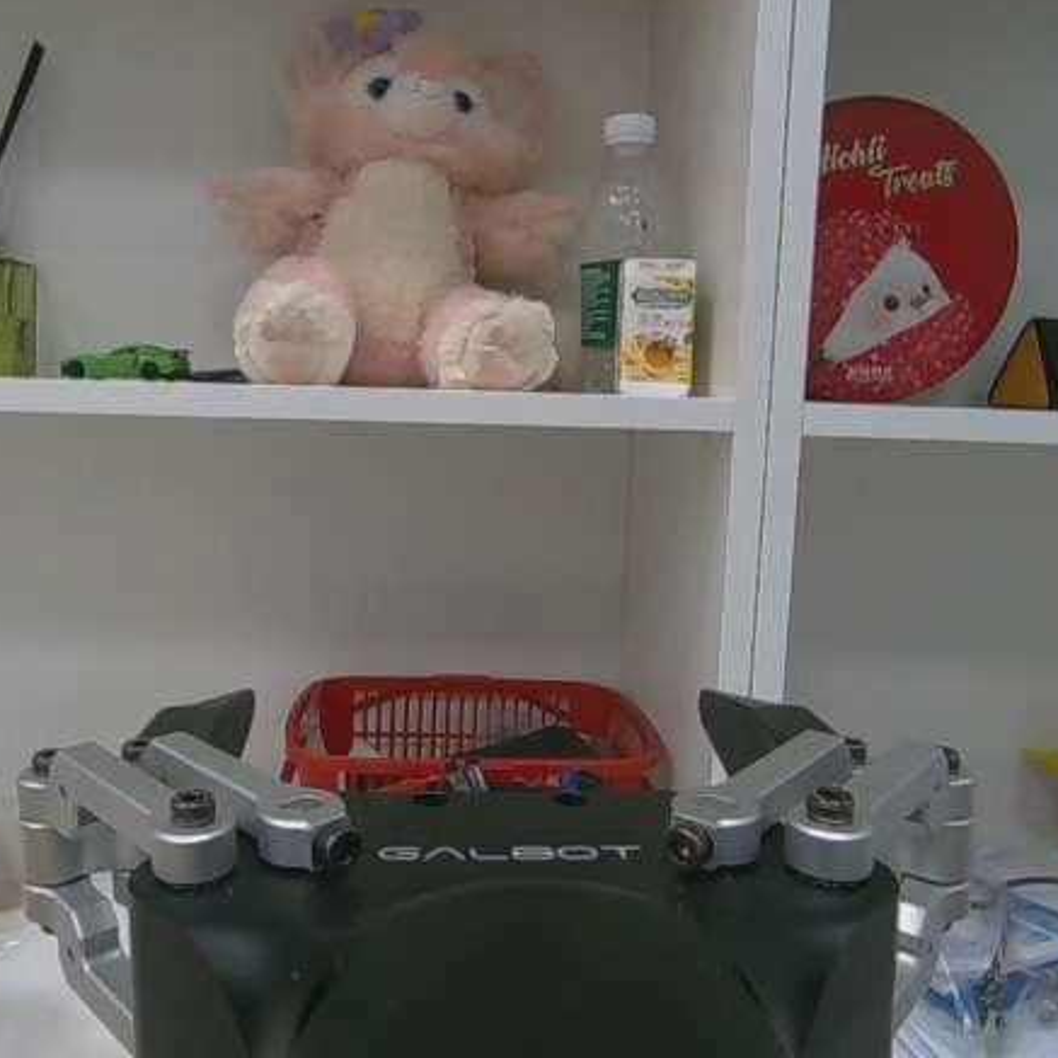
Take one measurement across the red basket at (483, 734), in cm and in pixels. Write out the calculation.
Actual size ≈ 25.7 cm
Edge pixels: (283, 739), (653, 730)
Apparent size = √((653 - 283)² + (739 - 730)²) = 370 px
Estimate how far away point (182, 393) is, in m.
0.51
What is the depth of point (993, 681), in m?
0.79
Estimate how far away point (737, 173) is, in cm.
52.6
